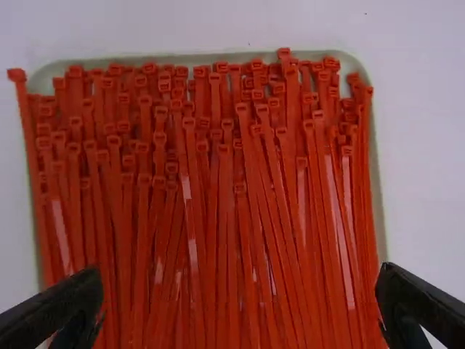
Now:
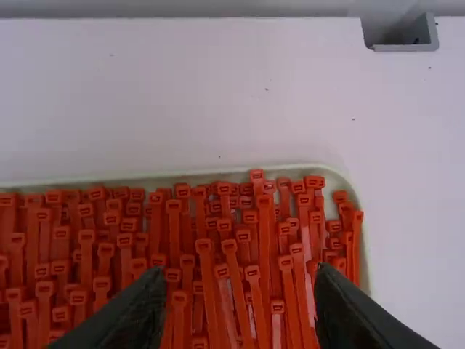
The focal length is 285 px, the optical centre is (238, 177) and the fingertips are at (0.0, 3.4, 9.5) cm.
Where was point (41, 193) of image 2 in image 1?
[103, 67]
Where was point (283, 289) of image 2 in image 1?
[307, 148]
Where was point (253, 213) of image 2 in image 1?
[282, 84]
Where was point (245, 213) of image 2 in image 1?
[275, 85]
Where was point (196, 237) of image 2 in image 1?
[233, 106]
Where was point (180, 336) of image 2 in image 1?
[225, 179]
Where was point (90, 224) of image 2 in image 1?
[144, 93]
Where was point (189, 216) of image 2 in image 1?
[227, 88]
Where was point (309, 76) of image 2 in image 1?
out of view
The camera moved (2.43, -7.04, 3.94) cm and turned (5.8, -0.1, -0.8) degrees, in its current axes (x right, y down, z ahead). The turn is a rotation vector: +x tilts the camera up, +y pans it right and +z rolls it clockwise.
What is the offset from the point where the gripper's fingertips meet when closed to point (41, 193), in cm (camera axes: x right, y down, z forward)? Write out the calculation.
Match in image 1: (103, 67)
Lens distortion: small
Without the rotation = (103, 67) rotated by (-5.8, 0.1, 0.8) degrees = (109, 97)
Shift in y = 97 − 193 = -96 px
Pixels from centre = 97 − 177 = -80 px
Depth = (focal length × move down − pixels from centre × move ahead) / shift = (285 × (-7.04) − (-80) × 3.94) / (-96) = (-2006.4 − (-315.2)) / (-96) = -1691.2 / (-96) = 17.6 cm
Right of the camera ≈ -12.3 cm
Down from the camera ≈ 1.0 cm
Offset = (right, down, depth) − fingertips = (-12.3, 1.0, 17.6) − (0.0, 3.4, 9.5) = (-12.3, -2.4, 8.1) cm
Between the fingers? no
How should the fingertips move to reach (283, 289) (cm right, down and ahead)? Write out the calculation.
Match in image 1: (307, 148)
Lens distortion: small
Without the rotation = (307, 148) rotated by (-5.8, 0.1, 0.8) degrees = (307, 178)
Shift in y = 178 − 289 = -111 px
Pixels from centre = 178 − 177 = 1 px
Depth = (focal length × move down − pixels from centre × move ahead) / shift = (285 × (-7.04) − 1 × 3.94) / (-111) = (-2006.4 − 3.94) / (-111) = -2010.34 / (-111) = 18.1 cm
Right of the camera = (x − centre x) × depth / focal length = (283 − 238) × 18.1 / 285 = 2.9 cm
Down from the camera = (y − centre y) × depth / focal length = (289 − 177) × 18.1 / 285 = 7.1 cm
Offset = (right, down, depth) − fingertips = (2.9, 7.1, 18.1) − (0.0, 3.4, 9.5) = (2.9, 3.7, 8.6) cm
Between the fingers? no
